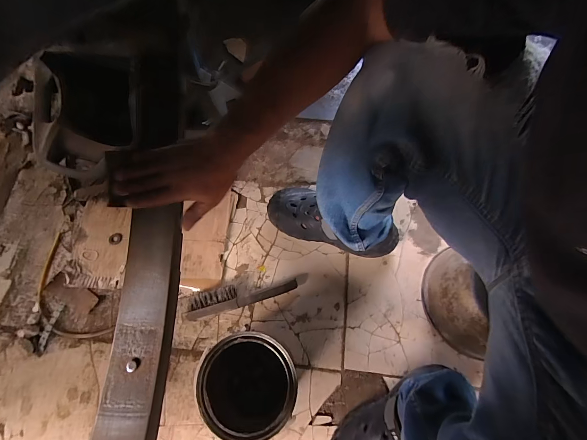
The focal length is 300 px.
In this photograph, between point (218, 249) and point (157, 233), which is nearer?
point (157, 233)

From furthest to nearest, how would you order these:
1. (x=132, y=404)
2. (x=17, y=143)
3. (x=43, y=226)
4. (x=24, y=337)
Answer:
1. (x=17, y=143)
2. (x=43, y=226)
3. (x=24, y=337)
4. (x=132, y=404)

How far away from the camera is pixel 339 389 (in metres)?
0.58

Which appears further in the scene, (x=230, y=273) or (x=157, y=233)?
(x=230, y=273)

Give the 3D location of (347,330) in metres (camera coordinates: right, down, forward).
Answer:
(0.108, 0.225, 0.617)

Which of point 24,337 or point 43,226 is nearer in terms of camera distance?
point 24,337

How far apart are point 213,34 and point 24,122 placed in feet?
2.28

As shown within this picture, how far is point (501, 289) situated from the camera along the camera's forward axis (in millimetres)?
404

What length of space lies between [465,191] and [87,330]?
710mm

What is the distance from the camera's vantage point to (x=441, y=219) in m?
0.42

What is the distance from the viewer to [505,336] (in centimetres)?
36.7

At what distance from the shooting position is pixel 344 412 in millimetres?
574

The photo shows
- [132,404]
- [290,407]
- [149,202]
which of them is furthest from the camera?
[290,407]

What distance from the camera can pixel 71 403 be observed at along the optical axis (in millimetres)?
544

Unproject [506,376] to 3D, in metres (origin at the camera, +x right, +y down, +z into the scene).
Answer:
(0.227, 0.169, 0.333)

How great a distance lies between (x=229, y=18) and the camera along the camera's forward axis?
1.08 meters

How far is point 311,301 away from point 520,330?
36.6 centimetres

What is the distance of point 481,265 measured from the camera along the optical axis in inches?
17.11

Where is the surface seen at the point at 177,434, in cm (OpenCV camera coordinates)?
(-21.8, 40.1, 54.6)

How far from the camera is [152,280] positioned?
393mm

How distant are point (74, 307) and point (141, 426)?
15.70 inches

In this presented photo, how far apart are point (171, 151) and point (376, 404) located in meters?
0.56

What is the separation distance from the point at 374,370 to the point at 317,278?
207 mm
